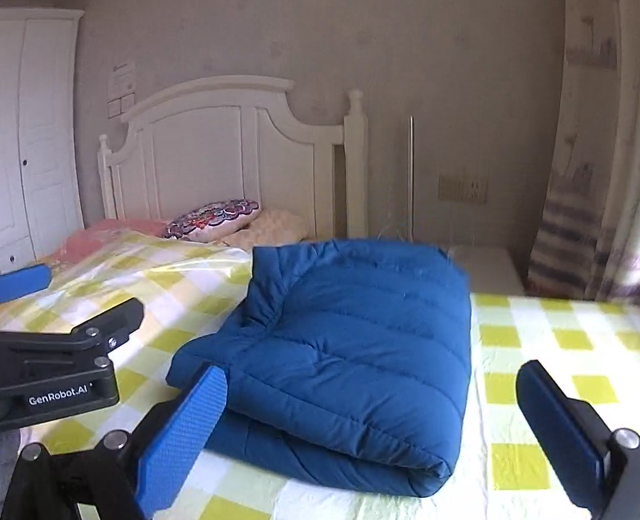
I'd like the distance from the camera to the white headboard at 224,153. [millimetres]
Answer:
1434
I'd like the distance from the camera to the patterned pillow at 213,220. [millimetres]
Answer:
1185
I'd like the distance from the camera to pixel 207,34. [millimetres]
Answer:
1309
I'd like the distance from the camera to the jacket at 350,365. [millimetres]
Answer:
265
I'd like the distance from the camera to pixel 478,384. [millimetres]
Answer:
361
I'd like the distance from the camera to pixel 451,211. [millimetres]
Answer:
1195
